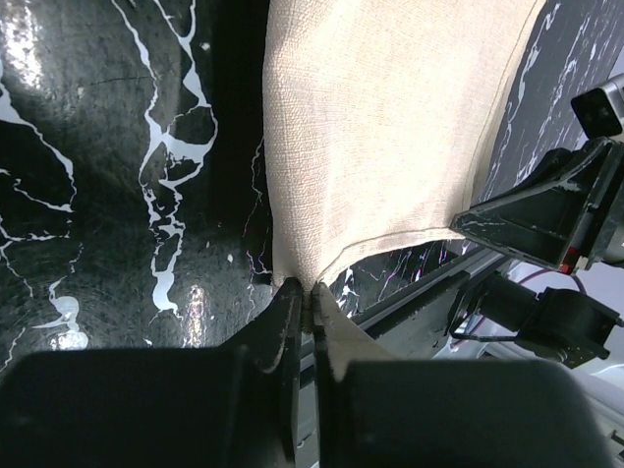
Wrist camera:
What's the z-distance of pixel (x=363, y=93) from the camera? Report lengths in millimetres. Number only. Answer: 177
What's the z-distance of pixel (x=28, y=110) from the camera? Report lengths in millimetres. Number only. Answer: 95
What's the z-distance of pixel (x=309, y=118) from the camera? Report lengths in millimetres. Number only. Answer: 148
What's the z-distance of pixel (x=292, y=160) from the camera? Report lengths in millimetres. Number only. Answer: 149
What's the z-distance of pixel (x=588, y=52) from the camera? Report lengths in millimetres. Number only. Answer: 450
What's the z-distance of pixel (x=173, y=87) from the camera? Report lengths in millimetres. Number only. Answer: 118
